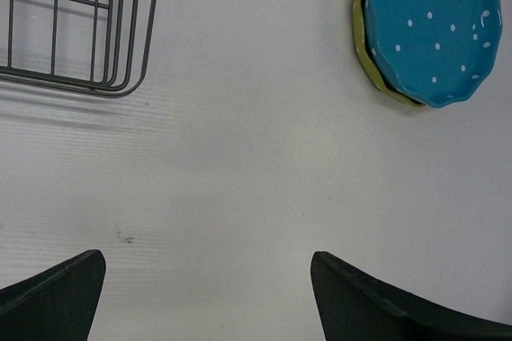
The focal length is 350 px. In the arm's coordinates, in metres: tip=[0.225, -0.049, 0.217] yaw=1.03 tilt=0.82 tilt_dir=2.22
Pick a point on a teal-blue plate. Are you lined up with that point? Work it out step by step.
Teal-blue plate: pixel (431, 40)
Where the gripper would land if lowered straight down: (136, 206)
Gap right in the image ≈ 0.321 m
Gap up in the image ≈ 0.181 m
Image right, in the arm's axes = (cos(yaw), sin(yaw)) = (cos(1.03), sin(1.03)) = (0.515, 0.857)
Image up, in the arm's axes = (-sin(yaw), cos(yaw)) = (-0.857, 0.515)
Move = gap right × image right + gap up × image up = 0.321 × (0.515, 0.857) + 0.181 × (-0.857, 0.515) = (0.010, 0.368) m
Target = tip + move = (0.225, -0.049) + (0.010, 0.368) = (0.235, 0.319) m
Distance to move = √(0.010² + 0.368²) = 0.368 m
Lined up (within 0.02 m)? 0.368 ≥ 0.02, so no
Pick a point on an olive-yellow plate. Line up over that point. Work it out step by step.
Olive-yellow plate: pixel (366, 62)
Where the gripper would land if lowered straight down: (136, 206)
Gap right in the image ≈ 0.246 m
Gap up in the image ≈ 0.152 m
Image right, in the arm's axes = (cos(yaw), sin(yaw)) = (cos(1.03), sin(1.03)) = (0.515, 0.857)
Image up, in the arm's axes = (-sin(yaw), cos(yaw)) = (-0.857, 0.515)
Move = gap right × image right + gap up × image up = 0.246 × (0.515, 0.857) + 0.152 × (-0.857, 0.515) = (-0.004, 0.289) m
Target = tip + move = (0.225, -0.049) + (-0.004, 0.289) = (0.221, 0.240) m
Distance to move = √((-0.004)² + 0.289²) = 0.289 m
Already lined up (within 0.02 m)? 0.289 ≥ 0.02, so no
